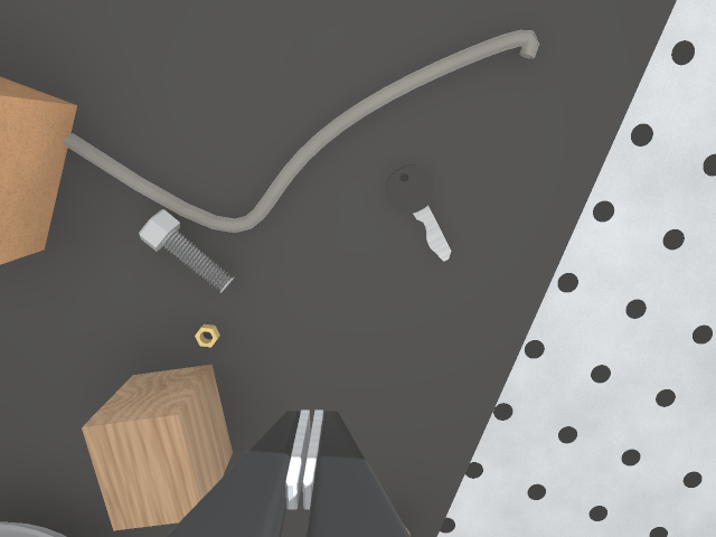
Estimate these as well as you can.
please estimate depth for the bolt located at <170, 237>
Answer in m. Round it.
About 0.23 m from the camera.
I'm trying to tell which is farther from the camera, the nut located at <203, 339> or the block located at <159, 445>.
The nut is further away.
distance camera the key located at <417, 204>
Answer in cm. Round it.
Somewhere near 23 cm.
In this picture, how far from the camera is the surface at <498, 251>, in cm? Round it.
24 cm from the camera.
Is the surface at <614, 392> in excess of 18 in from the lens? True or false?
false
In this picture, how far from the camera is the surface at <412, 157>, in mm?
Roughly 231 mm from the viewpoint.
